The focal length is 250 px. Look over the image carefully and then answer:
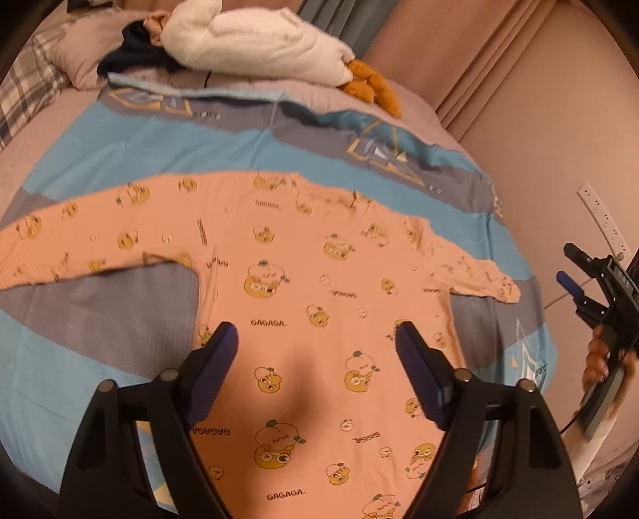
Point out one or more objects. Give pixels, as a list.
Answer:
- white plush toy (260, 43)
- plaid pillow (24, 92)

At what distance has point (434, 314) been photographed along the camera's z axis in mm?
325

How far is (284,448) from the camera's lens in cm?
16.1

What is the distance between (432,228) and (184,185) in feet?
1.49

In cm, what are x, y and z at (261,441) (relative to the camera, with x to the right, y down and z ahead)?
(-4.9, 15.0, 15.7)

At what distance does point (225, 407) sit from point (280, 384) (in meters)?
0.05

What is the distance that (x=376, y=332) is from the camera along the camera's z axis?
0.27 m

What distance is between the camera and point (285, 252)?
281mm

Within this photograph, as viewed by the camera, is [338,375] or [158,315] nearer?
[158,315]

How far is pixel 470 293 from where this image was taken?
39.1 cm

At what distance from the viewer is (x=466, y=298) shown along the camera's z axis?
0.39m

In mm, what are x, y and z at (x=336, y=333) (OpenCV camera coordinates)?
(16, 77, 248)

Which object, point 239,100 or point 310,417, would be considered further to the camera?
point 239,100

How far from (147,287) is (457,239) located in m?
0.57

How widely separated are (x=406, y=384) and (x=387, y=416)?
48 mm

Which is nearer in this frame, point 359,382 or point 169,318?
point 169,318

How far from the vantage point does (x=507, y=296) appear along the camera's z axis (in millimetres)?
447

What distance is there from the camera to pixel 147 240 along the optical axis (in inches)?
8.31
